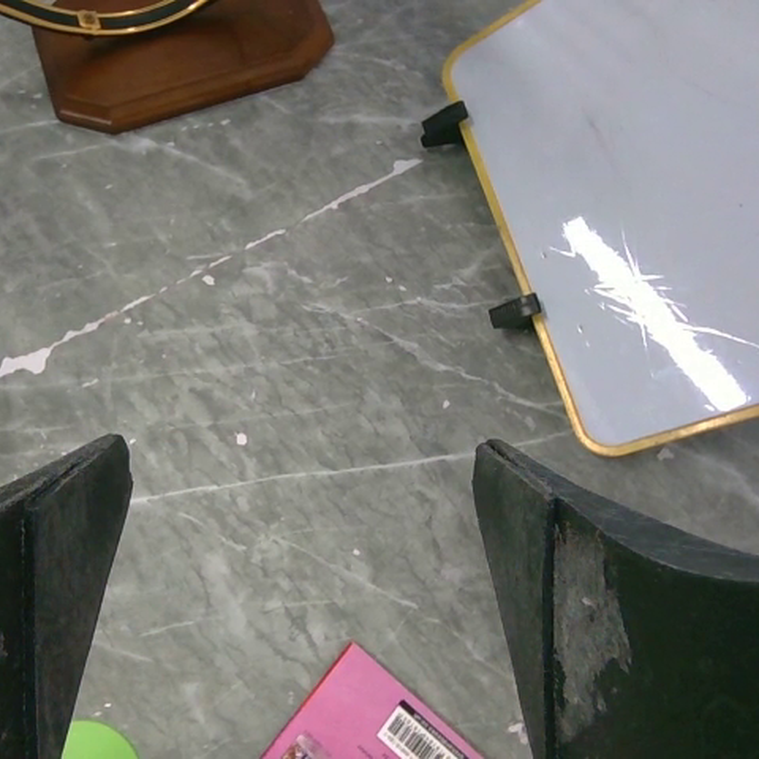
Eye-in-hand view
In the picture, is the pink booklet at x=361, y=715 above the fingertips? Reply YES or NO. NO
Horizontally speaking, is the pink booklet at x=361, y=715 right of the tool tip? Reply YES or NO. YES
